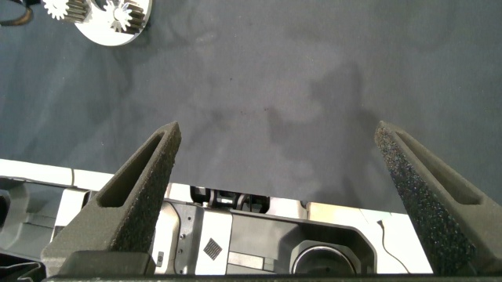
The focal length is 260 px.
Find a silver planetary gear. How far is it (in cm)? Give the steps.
Position in the image: (126, 16)
Opposite edges: (108, 17), (144, 17)
Span in pixels = 144 − 108 = 36 px
Real span ≈ 4.2 cm
Distance = focal length × real span ÷ span in pixels = 260 × 4.2 ÷ 36 = 30.3 cm
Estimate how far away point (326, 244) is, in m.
0.37
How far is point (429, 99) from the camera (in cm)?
27.2
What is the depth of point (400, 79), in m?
0.28
